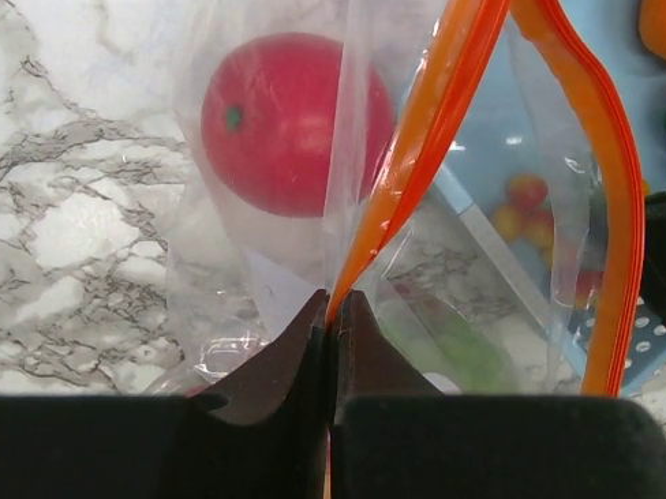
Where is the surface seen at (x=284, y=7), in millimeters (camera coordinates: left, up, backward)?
(29, 144, -315)

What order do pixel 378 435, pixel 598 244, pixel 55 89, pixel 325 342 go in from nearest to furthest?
pixel 378 435
pixel 325 342
pixel 55 89
pixel 598 244

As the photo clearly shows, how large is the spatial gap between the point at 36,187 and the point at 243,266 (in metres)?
0.12

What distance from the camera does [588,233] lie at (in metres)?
0.34

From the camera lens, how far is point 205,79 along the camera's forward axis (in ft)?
1.04

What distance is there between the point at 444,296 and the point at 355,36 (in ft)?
0.57

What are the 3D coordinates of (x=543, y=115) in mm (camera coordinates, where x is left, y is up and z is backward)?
(-137, 87, -337)

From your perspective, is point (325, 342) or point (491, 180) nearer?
point (325, 342)

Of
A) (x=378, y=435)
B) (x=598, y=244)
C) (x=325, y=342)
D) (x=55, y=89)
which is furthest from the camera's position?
(x=598, y=244)

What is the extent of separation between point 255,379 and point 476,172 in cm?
28.9

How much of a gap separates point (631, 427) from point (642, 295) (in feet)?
1.01

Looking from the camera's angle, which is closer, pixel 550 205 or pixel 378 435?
pixel 378 435

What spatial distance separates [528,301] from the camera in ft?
1.16

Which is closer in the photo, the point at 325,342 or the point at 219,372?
the point at 325,342

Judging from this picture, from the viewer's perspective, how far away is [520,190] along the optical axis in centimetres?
34.7

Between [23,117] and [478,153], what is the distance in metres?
0.27

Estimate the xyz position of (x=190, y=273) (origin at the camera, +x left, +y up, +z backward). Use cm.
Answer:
(8.6, -1.4, -32.9)

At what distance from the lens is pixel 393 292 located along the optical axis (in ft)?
1.13

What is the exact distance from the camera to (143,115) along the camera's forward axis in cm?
31.4

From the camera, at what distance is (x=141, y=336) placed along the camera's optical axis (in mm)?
330

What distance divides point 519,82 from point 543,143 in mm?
43

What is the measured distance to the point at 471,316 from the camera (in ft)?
1.17

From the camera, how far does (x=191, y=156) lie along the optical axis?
32.1 cm
